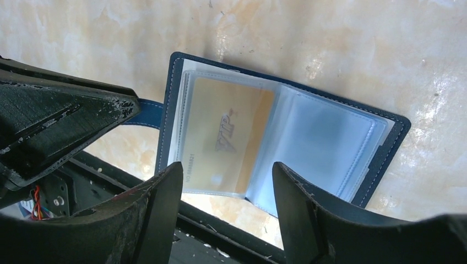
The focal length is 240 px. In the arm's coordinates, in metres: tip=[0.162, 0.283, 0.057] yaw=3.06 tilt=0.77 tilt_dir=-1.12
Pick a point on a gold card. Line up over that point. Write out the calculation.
Gold card: pixel (231, 106)
Spot straight below the gripper: (247, 152)
Gap right in the picture: about -0.009 m
Gap up in the picture: about 0.034 m
Picture right, in the arm's axes = (cos(yaw), sin(yaw)) = (cos(3.06), sin(3.06)) = (-0.997, 0.082)
Picture up, in the arm's axes = (-sin(yaw), cos(yaw)) = (-0.082, -0.997)
Move = gap right * picture right + gap up * picture up = -0.009 * (-0.997, 0.082) + 0.034 * (-0.082, -0.997) = (0.006, -0.035) m
Goal = tip + move = (0.162, 0.283) + (0.006, -0.035) = (0.168, 0.248) m
Distance to move = sqrt(0.006^2 + (-0.035)^2) = 0.036 m
Lined up already (within 0.02 m)? 0.036 >= 0.02, so no
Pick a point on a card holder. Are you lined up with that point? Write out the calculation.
Card holder: pixel (245, 120)
Spot straight below the gripper: (247, 152)
Gap right in the picture: about 0.000 m
Gap up in the picture: about 0.024 m
Picture right, in the arm's axes = (cos(yaw), sin(yaw)) = (cos(3.06), sin(3.06)) = (-0.997, 0.082)
Picture up, in the arm's axes = (-sin(yaw), cos(yaw)) = (-0.082, -0.997)
Move = gap right * picture right + gap up * picture up = 0.000 * (-0.997, 0.082) + 0.024 * (-0.082, -0.997) = (-0.002, -0.024) m
Goal = tip + move = (0.162, 0.283) + (-0.002, -0.024) = (0.160, 0.259) m
Distance to move = sqrt((-0.002)^2 + (-0.024)^2) = 0.024 m
Lined up (within 0.02 m)? 0.024 >= 0.02, so no
